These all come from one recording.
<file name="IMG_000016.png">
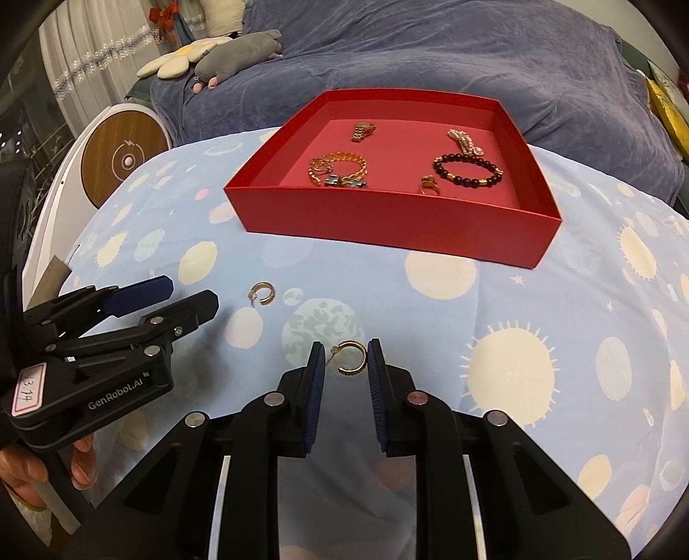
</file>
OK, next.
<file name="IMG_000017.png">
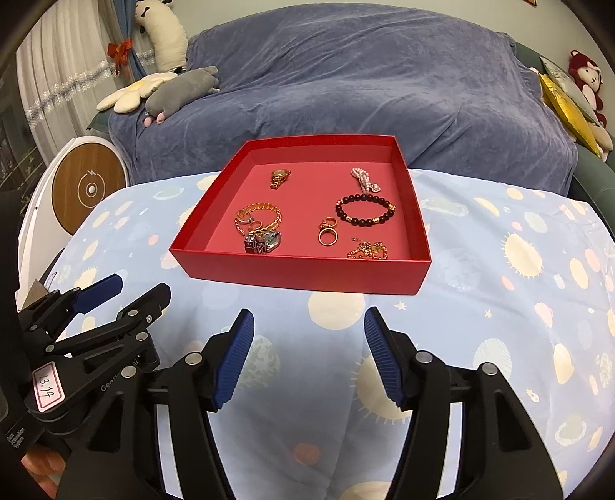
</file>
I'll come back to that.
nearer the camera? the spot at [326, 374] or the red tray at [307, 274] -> spot at [326, 374]
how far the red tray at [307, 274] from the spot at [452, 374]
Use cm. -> 14.5
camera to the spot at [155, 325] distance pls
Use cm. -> 20.6
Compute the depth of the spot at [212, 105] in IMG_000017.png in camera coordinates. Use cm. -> 80.5
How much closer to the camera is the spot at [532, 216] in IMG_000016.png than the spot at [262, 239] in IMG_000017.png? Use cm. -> 13.4
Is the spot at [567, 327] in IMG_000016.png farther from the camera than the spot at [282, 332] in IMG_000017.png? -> No
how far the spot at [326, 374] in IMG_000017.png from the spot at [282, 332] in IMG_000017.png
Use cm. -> 5.2
